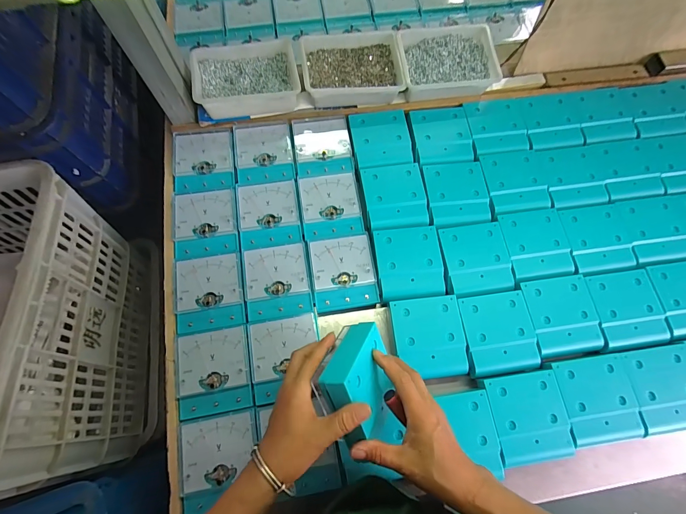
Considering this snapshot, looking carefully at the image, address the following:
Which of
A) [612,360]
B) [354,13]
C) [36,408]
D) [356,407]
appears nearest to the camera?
[356,407]

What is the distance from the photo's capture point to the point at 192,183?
54.9cm

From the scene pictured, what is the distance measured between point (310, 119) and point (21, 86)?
389mm

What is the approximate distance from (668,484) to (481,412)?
1.237m

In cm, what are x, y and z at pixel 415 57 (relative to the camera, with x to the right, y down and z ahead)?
(12.8, -35.2, 57.9)

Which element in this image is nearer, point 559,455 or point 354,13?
point 559,455

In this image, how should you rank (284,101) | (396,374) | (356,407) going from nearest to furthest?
(356,407)
(396,374)
(284,101)

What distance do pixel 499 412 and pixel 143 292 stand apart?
0.703 metres

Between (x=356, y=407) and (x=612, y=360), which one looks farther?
(x=612, y=360)

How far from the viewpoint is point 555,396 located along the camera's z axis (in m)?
0.451

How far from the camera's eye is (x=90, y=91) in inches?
21.02

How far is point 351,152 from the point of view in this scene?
57.0cm

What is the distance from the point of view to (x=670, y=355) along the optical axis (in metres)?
0.472

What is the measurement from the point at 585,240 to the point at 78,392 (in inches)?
31.28

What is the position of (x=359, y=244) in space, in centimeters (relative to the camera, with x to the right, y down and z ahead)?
(2.7, -2.0, 52.2)

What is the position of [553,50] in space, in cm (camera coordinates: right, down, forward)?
(38.2, -37.4, 59.4)

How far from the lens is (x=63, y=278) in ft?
1.506

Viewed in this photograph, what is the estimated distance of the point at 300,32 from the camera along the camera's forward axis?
2.165ft

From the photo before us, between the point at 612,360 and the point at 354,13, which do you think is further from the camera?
the point at 354,13

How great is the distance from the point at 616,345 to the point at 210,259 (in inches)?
24.32

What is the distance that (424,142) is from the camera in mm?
576

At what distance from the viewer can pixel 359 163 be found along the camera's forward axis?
1.840 ft

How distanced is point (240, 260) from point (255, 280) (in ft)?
0.139
